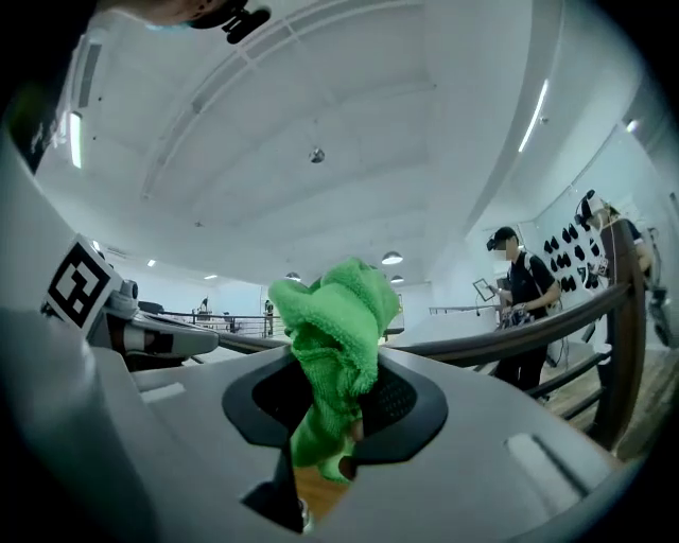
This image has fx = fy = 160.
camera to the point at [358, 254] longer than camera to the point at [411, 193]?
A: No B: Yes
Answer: B
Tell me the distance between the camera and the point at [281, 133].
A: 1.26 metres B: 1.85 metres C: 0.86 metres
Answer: B
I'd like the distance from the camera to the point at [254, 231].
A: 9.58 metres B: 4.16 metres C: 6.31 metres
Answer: B
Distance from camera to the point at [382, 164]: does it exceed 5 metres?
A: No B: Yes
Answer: A
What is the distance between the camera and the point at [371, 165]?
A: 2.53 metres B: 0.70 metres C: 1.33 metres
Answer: A
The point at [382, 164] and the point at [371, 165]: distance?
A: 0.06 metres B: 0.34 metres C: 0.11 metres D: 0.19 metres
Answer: D
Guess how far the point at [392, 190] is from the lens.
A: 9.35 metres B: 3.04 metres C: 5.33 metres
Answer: B
